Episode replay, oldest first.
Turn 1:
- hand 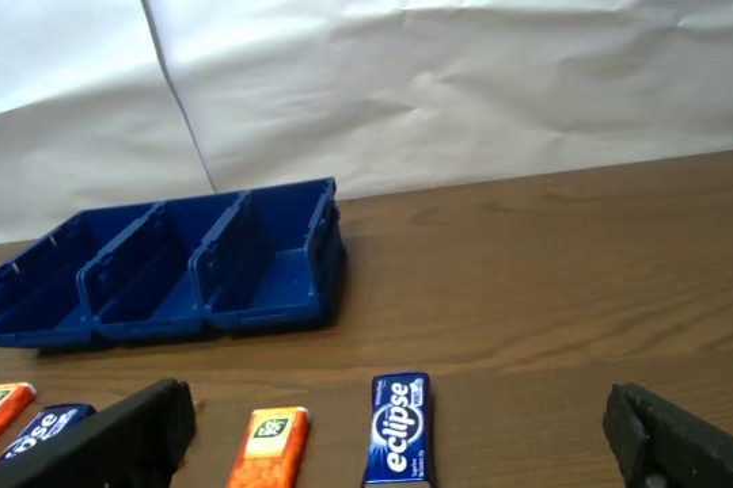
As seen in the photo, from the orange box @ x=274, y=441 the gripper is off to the right.
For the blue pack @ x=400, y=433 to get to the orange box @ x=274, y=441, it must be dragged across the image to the left.
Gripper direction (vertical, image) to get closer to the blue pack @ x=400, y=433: down.
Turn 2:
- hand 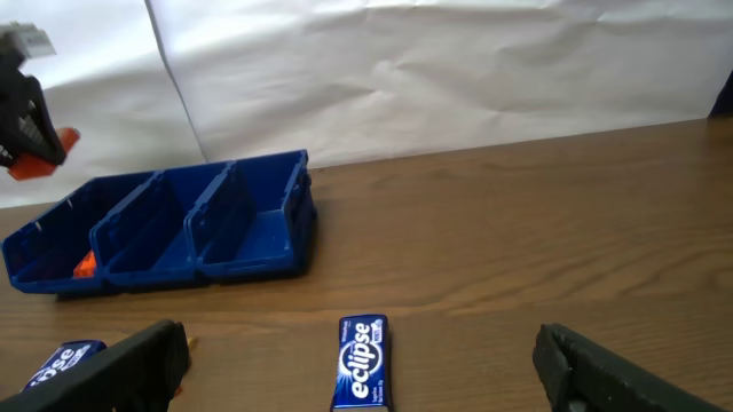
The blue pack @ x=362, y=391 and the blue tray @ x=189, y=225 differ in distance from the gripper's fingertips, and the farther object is the blue tray.
